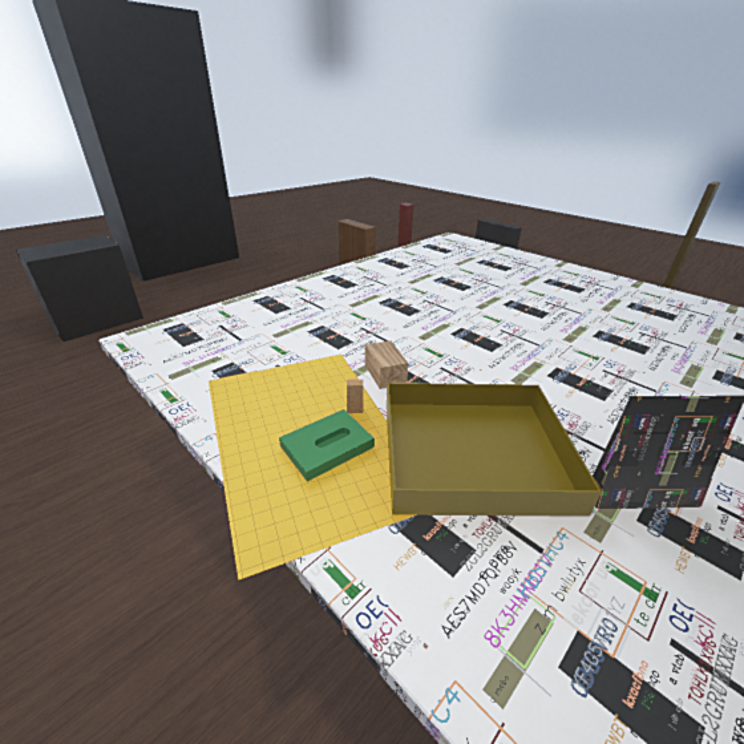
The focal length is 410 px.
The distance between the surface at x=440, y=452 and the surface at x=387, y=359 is 7.9 inches.
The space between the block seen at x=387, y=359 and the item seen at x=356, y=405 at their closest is 2.3 inches.
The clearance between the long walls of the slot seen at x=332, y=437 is 0.8 inches.
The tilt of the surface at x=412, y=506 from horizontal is 90 degrees.
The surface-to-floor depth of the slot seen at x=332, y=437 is 0.4 inches.
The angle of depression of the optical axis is 34 degrees.
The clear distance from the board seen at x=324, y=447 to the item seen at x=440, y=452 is 0.8 inches.
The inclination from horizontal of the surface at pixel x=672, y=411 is 79 degrees.
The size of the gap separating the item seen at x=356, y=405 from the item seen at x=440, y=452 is 1.5 inches.
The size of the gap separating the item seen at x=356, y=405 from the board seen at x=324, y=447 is 0.5 inches.
